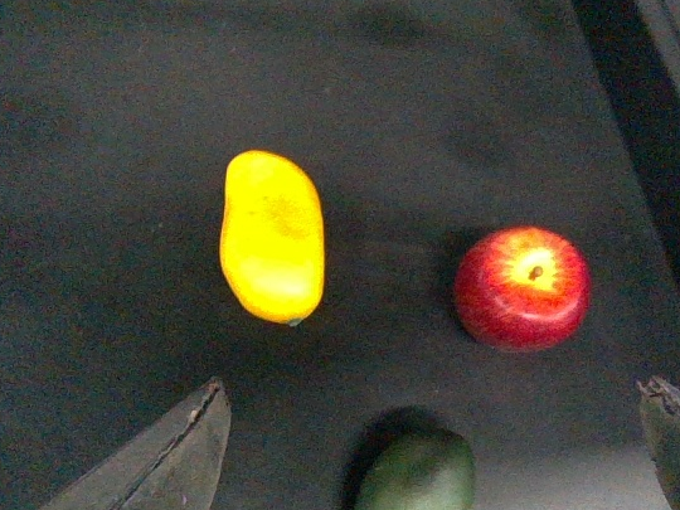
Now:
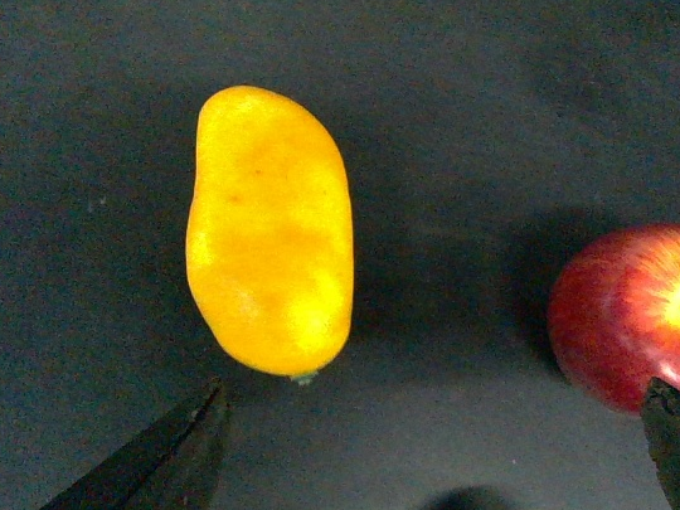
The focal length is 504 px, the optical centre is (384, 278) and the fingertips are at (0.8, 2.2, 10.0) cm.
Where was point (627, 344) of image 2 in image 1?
[490, 294]
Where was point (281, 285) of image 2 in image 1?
[278, 262]
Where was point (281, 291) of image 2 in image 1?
[278, 264]
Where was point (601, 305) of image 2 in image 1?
[476, 272]
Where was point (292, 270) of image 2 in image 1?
[285, 253]
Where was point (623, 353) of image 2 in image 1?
[488, 299]
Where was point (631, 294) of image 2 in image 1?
[492, 263]
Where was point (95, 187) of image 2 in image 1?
[155, 217]
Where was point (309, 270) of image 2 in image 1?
[295, 252]
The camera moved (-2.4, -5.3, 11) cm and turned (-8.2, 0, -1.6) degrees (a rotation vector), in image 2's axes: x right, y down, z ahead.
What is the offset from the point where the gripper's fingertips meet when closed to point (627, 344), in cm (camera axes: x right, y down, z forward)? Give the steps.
In image 1: (490, 294)
Lens distortion: small
Corrected for the turn = (490, 294) rotated by (8.2, 0, 1.6) degrees = (491, 225)
Shift in x = 491 - 627 = -136 px
Pixels from centre = 491 - 384 = 107 px
Depth = (focal length * move right - pixels from centre * move ahead) / shift = (504 * (-2.4) - 107 * 11) / (-136) = (-1209.6 - 1177) / (-136) = -2386.6 / (-136) = 17.5 cm
Right of the camera = (x - centre x) * depth / focal length = (627 - 384) * 17.5 / 504 = 8.4 cm
Down from the camera = (y - centre y) * depth / focal length = (344 - 278) * 17.5 / 504 = 2.3 cm
Offset = (right, down, depth) - fingertips = (8.4, 2.3, 17.5) - (0.8, 2.2, 10.0) = (7.6, 0.1, 7.5) cm
Between the fingers? no
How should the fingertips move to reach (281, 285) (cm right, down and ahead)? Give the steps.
In image 1: (278, 262)
Lens distortion: small
Corrected for the turn = (278, 262) rotated by (8.2, 0, 1.6) degrees = (278, 186)
Shift in y = 186 - 285 = -99 px
Pixels from centre = 186 - 278 = -92 px
Depth = (focal length * move down - pixels from centre * move ahead) / shift = (504 * (-5.3) - (-92) * 11) / (-99) = (-2671.2 - (-1012)) / (-99) = -1659.2 / (-99) = 16.8 cm
Right of the camera = (x - centre x) * depth / focal length = (281 - 384) * 16.8 / 504 = -3.4 cm
Down from the camera = (y - centre y) * depth / focal length = (285 - 278) * 16.8 / 504 = 0.2 cm
Offset = (right, down, depth) - fingertips = (-3.4, 0.2, 16.8) - (0.8, 2.2, 10.0) = (-4.2, -2.0, 6.8) cm
Between the fingers? no
